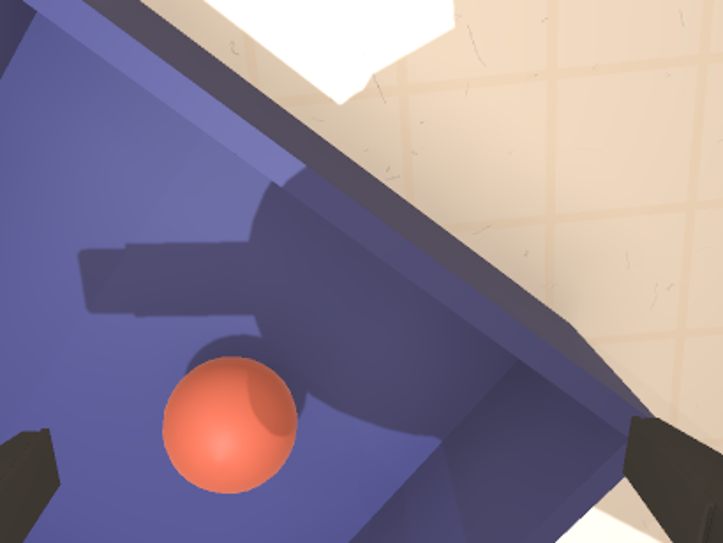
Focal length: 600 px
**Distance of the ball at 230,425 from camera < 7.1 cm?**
no

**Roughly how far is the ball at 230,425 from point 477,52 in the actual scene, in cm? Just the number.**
12.4

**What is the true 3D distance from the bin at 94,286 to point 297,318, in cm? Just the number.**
6.5

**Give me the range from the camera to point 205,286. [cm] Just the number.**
18.6

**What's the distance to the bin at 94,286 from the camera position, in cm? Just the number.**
18.5

